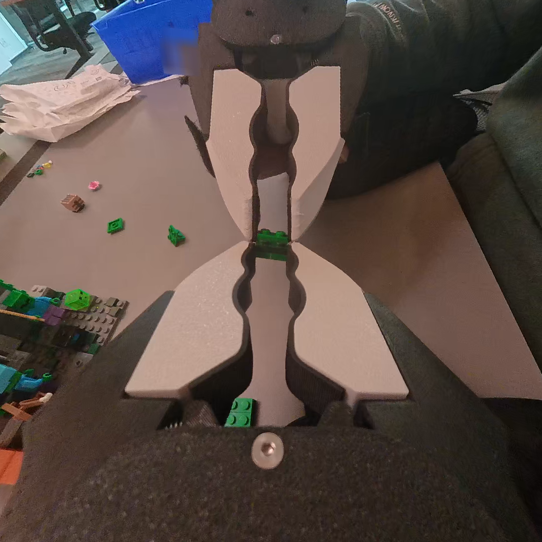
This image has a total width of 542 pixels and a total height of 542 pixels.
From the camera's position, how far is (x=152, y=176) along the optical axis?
34.1 centimetres

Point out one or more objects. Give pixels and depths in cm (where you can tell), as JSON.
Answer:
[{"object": "brick-built model", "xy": [39, 327]}, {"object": "grey table", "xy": [146, 160], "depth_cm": 36.7}]

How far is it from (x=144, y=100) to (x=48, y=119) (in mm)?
155

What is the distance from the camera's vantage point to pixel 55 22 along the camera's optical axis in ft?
8.400

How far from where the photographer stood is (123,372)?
67mm

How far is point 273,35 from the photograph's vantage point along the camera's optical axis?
139 mm

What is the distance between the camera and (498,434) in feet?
0.404

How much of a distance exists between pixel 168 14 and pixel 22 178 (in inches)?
14.48

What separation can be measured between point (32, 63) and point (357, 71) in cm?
598.8

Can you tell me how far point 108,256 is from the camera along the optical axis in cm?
27.8

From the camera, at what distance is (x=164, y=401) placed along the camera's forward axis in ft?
0.202

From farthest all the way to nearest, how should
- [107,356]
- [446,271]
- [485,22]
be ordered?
[485,22], [446,271], [107,356]

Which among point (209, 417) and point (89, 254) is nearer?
point (209, 417)

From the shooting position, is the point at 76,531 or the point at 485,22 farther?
the point at 485,22

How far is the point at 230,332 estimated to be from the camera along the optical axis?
78 mm

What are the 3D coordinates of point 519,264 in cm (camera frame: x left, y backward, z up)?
(-15.4, -16.6, 0.3)

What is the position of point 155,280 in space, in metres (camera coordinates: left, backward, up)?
(0.106, -0.247, -0.009)

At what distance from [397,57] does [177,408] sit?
12.35 inches
